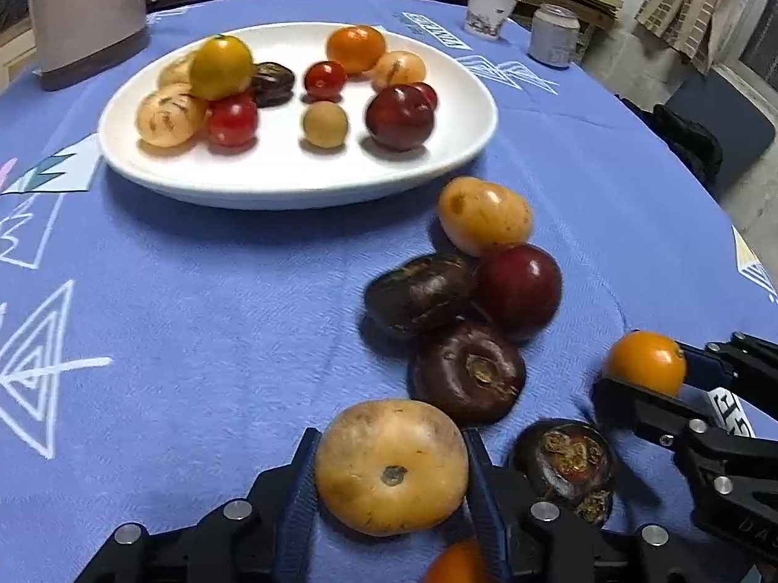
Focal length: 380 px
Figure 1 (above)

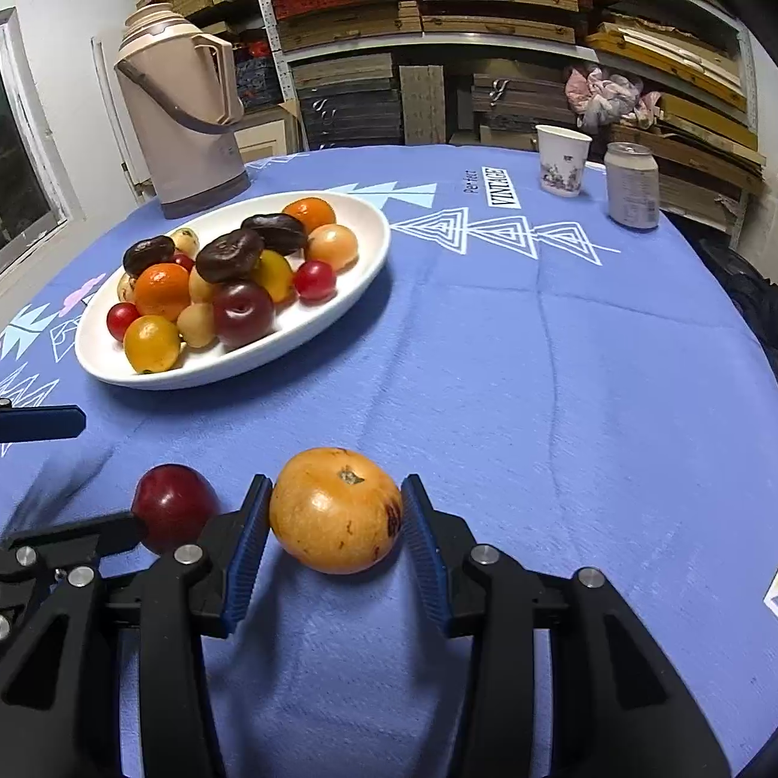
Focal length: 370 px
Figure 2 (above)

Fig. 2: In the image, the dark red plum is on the left.
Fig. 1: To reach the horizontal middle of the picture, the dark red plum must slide left.
